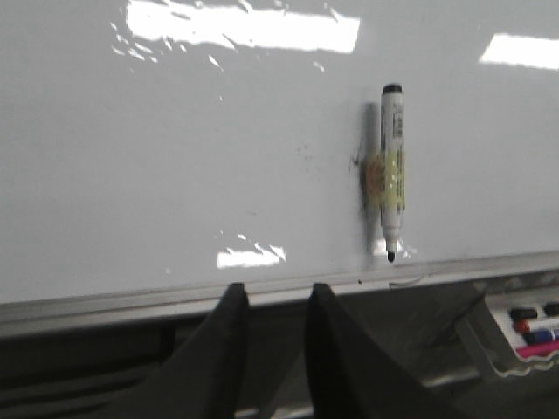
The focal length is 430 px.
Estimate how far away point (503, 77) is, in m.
0.379
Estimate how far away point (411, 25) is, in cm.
34.5
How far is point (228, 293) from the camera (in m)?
0.106
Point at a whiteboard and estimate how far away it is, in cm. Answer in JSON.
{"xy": [183, 139], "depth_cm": 27.3}
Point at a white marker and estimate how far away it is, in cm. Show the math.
Location: (393, 204)
Edge pixels: (393, 84), (393, 260)
Size in pixels = 260 - 84 = 176 px
Real size ≈ 12.7 cm
Distance from the camera = focal length × real size / size in pixels = 430 × 12.7 / 176 = 31.0 cm
